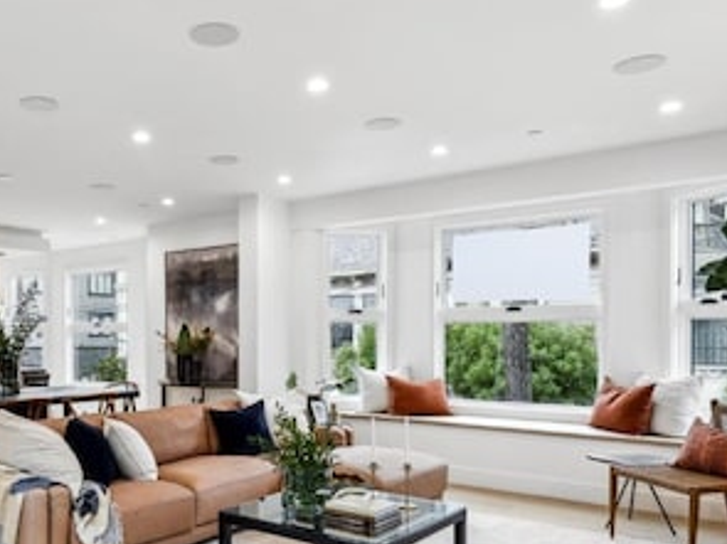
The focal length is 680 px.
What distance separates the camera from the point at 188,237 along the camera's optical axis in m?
7.82

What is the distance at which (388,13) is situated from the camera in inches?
129

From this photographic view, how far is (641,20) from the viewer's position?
3.61 meters

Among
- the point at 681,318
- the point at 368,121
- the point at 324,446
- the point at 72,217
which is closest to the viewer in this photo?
the point at 324,446

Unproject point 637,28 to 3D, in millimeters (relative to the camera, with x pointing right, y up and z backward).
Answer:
(1201, 1096, -3689)

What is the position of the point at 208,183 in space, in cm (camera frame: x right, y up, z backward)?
(-147, 81, -631)

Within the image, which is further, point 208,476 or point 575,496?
point 575,496

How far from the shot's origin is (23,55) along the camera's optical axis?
3339mm

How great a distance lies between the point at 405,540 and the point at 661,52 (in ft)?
9.15

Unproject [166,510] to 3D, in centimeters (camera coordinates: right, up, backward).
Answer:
(-107, -130, -346)

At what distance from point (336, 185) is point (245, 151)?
1.52m

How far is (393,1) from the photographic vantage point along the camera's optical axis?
10.4 ft

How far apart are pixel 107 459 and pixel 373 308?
156 inches

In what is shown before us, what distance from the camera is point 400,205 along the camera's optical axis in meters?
6.75

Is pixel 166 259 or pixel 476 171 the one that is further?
pixel 166 259

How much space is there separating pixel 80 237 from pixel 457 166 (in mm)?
5349

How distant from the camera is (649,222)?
619cm

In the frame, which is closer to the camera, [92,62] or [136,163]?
[92,62]

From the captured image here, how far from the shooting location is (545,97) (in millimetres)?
4599

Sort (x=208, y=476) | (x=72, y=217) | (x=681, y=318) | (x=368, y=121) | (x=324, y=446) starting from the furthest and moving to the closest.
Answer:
(x=72, y=217)
(x=681, y=318)
(x=368, y=121)
(x=208, y=476)
(x=324, y=446)

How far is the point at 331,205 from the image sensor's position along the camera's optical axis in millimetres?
7119

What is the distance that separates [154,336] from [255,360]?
1.94 m

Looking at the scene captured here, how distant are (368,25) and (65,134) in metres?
2.44
